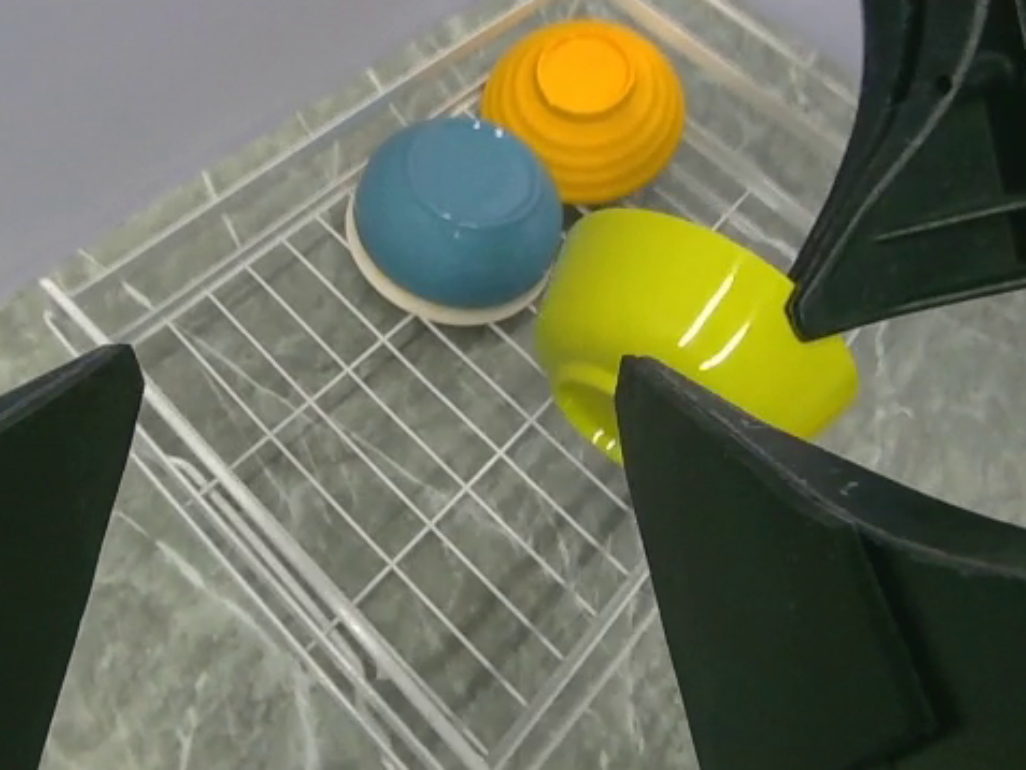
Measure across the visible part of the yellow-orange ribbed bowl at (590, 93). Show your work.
True size ≈ 11.4 cm
Edges: (527, 37), (656, 172)
Size in the image = √((656 - 527)² + (172 - 37)²) = 187 px
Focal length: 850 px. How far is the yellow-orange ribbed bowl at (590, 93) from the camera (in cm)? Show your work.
Distance = focal length · true size / size in the image = 850 · 11.4 / 187 = 51.8 cm
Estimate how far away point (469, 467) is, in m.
0.46
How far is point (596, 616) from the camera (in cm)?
42.7
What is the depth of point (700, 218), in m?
0.59
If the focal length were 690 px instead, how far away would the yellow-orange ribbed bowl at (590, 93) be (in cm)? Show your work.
Distance = focal length · true size / size in the image = 690 · 11.4 / 187 = 42.1 cm
